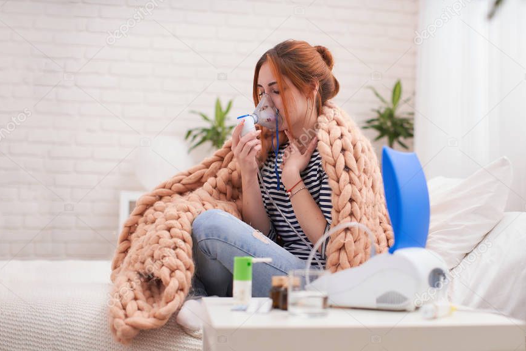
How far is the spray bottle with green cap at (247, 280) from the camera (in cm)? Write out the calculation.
Opposite edges: (245, 256), (245, 310)
Physical span: about 11.1 cm
Span in pixels = 310 - 256 = 54 px
Focal length: about 540 px
Distance = focal length * physical span / span in pixels = 540 * 11.1 / 54 = 111.0 cm
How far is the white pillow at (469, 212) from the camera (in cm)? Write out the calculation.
Opposite edges: (504, 157), (450, 267)
Physical span: about 37.5 cm
Span in pixels = sqrt((504 - 450)^2 + (267 - 157)^2) = 123 px
Distance = focal length * physical span / span in pixels = 540 * 37.5 / 123 = 164.6 cm
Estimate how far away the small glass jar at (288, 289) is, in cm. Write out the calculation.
Opposite edges: (293, 276), (285, 310)
Physical span: about 6.6 cm
Span in pixels = sqrt((293 - 285)^2 + (310 - 276)^2) = 35 px
Distance = focal length * physical span / span in pixels = 540 * 6.6 / 35 = 101.8 cm
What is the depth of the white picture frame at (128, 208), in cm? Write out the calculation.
Opposite edges: (144, 192), (118, 234)
Physical span: about 29.3 cm
Span in pixels = sqrt((144 - 118)^2 + (234 - 192)^2) = 49 px
Distance = focal length * physical span / span in pixels = 540 * 29.3 / 49 = 322.9 cm
